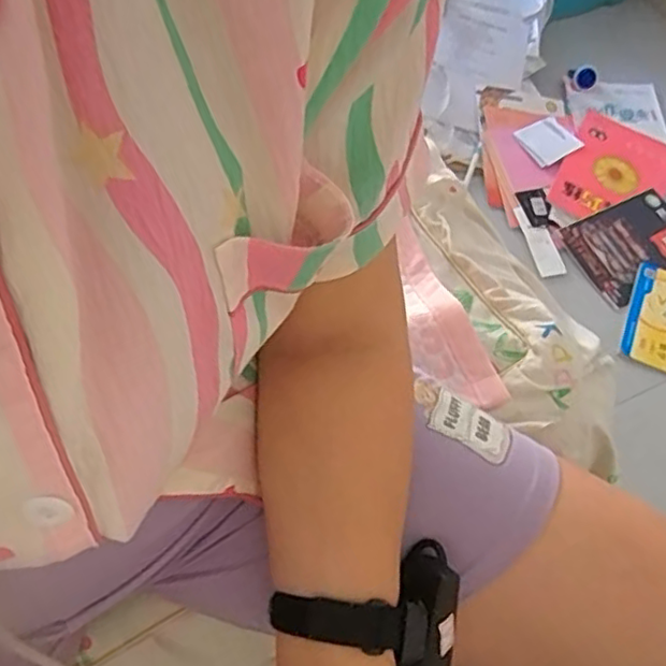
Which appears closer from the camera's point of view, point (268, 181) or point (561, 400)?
point (268, 181)

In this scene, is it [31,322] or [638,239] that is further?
[638,239]

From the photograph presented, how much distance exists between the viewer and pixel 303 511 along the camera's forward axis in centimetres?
37.1

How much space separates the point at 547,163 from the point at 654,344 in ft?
1.293

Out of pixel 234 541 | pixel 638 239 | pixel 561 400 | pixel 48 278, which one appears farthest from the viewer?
pixel 638 239

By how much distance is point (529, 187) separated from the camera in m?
1.262

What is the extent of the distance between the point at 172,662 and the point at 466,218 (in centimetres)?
46.3

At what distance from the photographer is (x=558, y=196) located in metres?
1.237

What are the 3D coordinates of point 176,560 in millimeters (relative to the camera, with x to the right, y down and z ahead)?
(-99, 145, 424)

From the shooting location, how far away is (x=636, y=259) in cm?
119.3

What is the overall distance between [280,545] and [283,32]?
0.276 meters

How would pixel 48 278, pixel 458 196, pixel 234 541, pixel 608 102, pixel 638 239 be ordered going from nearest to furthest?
pixel 48 278 < pixel 234 541 < pixel 458 196 < pixel 638 239 < pixel 608 102

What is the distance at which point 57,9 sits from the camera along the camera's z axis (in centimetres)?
18.3

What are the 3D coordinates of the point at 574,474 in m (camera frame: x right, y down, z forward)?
(0.164, 0.096, 0.452)

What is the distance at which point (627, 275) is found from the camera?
1.181 meters

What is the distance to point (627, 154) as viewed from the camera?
1.302 meters

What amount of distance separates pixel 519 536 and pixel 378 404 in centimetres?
12.5

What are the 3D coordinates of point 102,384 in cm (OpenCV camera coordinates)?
(-7.8, 1.7, 22.5)

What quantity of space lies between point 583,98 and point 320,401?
50.37 inches

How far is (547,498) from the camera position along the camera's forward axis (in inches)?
16.57

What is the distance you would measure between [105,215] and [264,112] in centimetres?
6.4

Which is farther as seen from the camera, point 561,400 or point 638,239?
point 638,239

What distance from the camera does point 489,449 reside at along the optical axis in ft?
1.434
